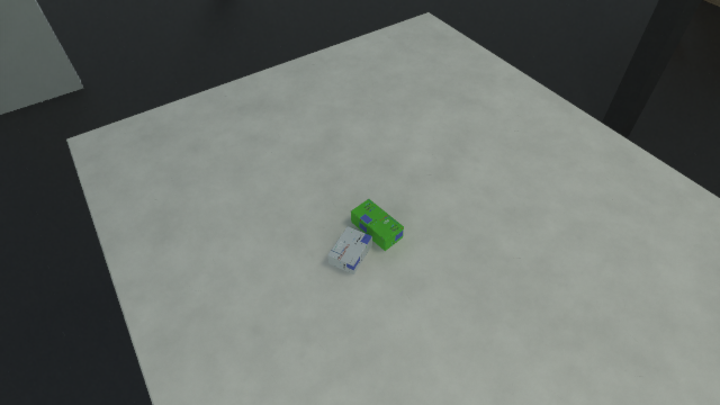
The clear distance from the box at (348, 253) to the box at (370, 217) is 0.005 metres.
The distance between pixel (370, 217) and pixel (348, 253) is 0.064 metres.
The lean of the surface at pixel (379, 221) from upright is 90°.
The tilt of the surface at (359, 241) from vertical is 89°.
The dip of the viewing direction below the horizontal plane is 49°.
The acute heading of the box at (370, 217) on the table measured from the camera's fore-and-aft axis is 40°.
